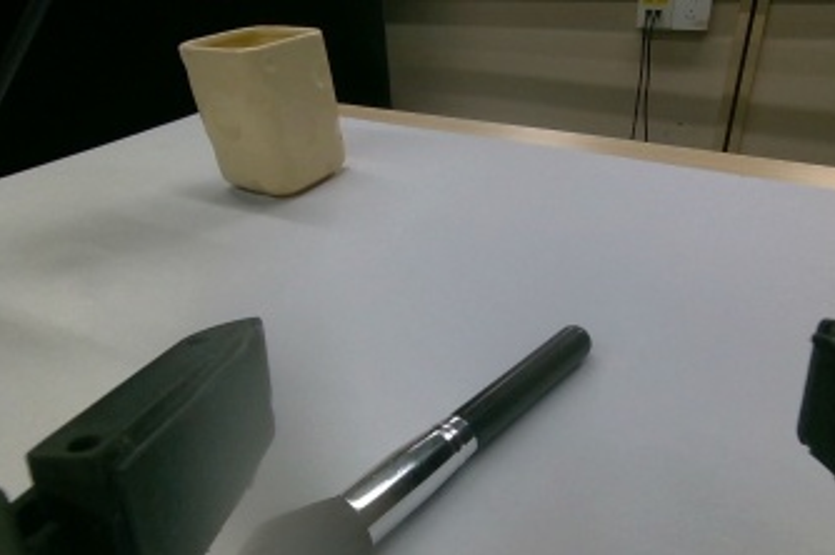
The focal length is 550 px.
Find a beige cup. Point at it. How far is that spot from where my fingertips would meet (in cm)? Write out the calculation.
Where the fingertips would meet: pixel (527, 330), depth ~ 11.2 cm
Beige cup: pixel (258, 68), depth ~ 36.1 cm
Ahead = object depth - fingertip depth = 36.1 - 11.2 = 24.9 cm
Right of the fingertips ~ -15.9 cm
Down from the fingertips ~ -16.1 cm
Straight-line distance = sqrt(ahead**2 + right**2 + down**2) = sqrt(24.9**2 + (-15.9)**2 + (-16.1)**2) = 33.6 cm
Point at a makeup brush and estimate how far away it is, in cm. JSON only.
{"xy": [306, 553], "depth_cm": 16.8}
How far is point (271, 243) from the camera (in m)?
0.360
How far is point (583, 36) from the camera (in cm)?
141.8
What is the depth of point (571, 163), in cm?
44.4
